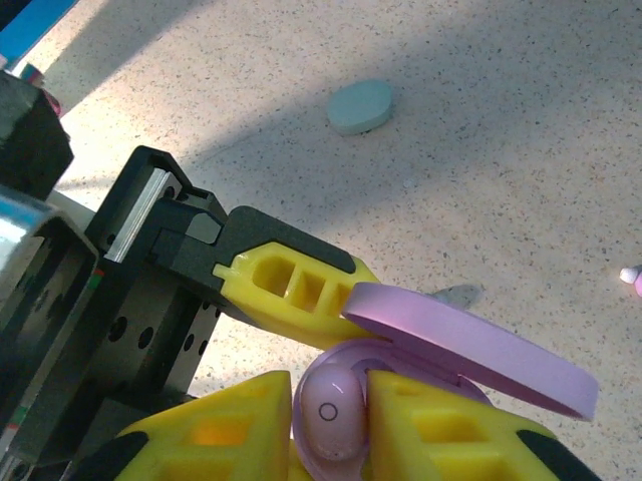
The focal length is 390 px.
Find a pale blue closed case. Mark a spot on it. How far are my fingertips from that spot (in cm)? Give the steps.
Where the fingertips would meet: pixel (328, 390), depth ≈ 9.3 cm
Pale blue closed case: pixel (359, 106), depth ≈ 35.1 cm
Forward = object depth − fingertip depth = 35.1 − 9.3 = 25.8 cm
Right of the fingertips ≈ 3.2 cm
Down from the fingertips ≈ -15.8 cm
Distance = √(forward² + right² + down²) = √(25.8² + 3.2² + (-15.8)²) = 30.4 cm
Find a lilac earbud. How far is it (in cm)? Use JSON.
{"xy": [328, 406], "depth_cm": 8.8}
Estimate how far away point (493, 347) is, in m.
0.07
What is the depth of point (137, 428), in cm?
6.5
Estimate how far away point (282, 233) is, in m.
0.11
